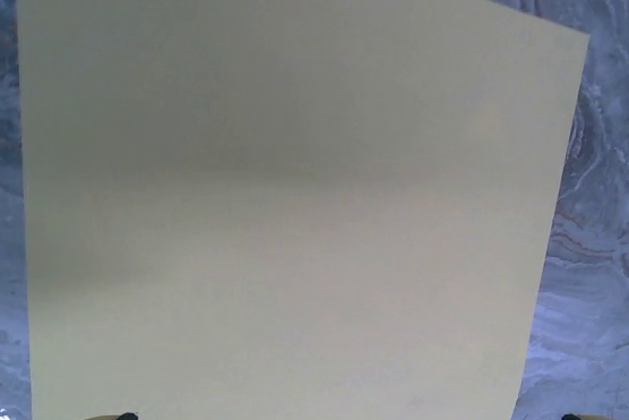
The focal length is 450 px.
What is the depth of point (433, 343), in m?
0.181
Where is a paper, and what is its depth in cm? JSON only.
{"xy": [290, 198], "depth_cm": 14.4}
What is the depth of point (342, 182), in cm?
15.0
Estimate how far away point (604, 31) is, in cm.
17.8
